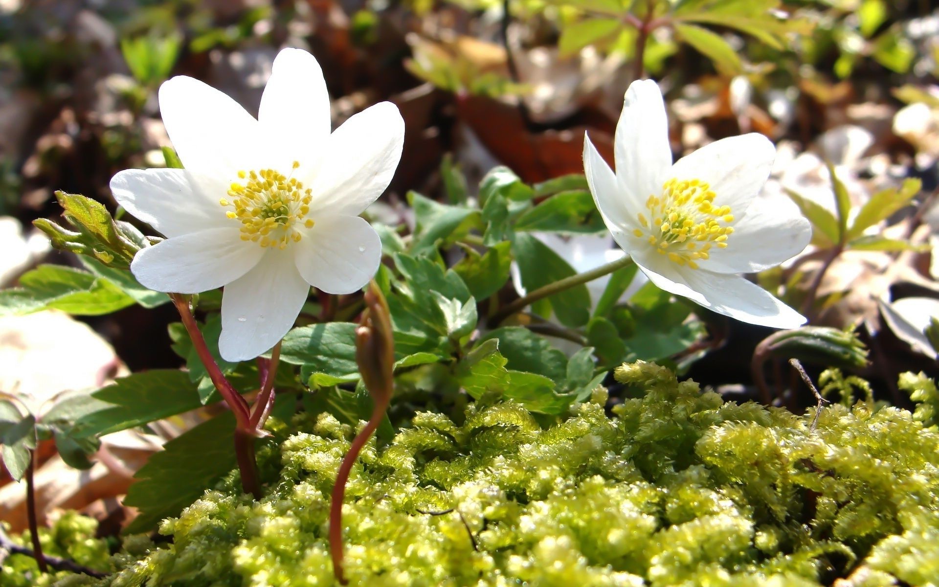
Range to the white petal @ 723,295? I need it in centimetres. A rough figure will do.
Roughly 13 centimetres.

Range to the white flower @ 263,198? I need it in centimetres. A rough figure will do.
Roughly 12 centimetres.

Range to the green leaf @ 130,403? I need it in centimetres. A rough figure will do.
Roughly 13 centimetres.

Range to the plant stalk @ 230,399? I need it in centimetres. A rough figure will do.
Roughly 11 centimetres.

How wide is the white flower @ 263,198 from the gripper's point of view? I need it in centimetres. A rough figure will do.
Roughly 3 centimetres.

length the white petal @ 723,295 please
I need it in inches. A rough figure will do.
Roughly 1 inch.

